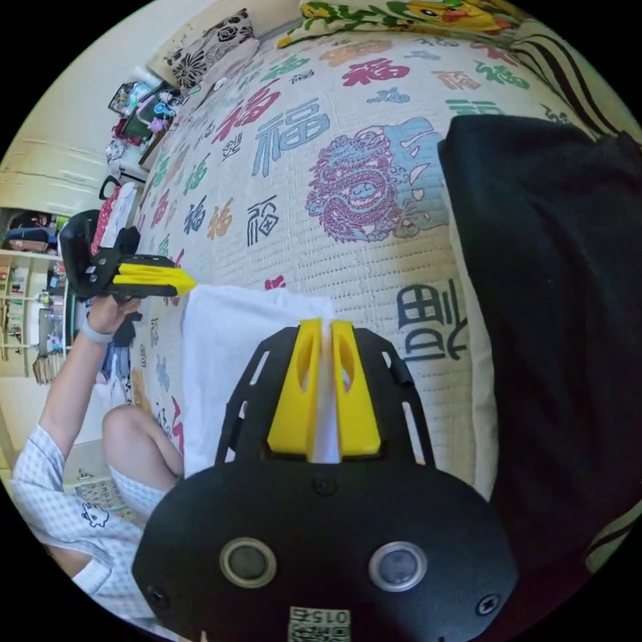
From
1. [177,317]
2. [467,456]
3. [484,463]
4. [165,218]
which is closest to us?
[484,463]

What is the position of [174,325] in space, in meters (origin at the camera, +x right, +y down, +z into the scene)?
(-0.257, 0.006, 0.311)

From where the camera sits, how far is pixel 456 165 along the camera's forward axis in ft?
0.25

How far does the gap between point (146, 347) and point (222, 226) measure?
0.38 m

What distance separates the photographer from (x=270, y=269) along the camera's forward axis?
0.692 ft

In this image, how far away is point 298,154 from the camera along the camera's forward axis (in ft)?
0.67

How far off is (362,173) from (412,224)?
0.248 feet

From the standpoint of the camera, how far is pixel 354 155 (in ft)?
0.56

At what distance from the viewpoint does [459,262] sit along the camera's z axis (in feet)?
0.39

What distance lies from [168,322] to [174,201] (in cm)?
29.9

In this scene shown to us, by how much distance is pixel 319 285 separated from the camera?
18.3 cm

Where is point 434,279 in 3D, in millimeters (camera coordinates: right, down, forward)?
(87, -32, 142)

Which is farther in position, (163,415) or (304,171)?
(163,415)

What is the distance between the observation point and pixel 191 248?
294 millimetres

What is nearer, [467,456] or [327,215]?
[467,456]

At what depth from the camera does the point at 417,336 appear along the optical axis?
0.15 metres

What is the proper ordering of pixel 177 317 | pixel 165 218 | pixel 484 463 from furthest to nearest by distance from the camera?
pixel 165 218
pixel 177 317
pixel 484 463

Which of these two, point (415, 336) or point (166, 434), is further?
point (166, 434)

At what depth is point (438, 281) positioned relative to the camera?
0.14 metres

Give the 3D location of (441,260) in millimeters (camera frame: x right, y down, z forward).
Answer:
(93, -48, 140)

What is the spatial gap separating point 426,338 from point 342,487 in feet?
0.42

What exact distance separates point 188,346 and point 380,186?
309 mm

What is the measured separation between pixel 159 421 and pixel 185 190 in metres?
0.53
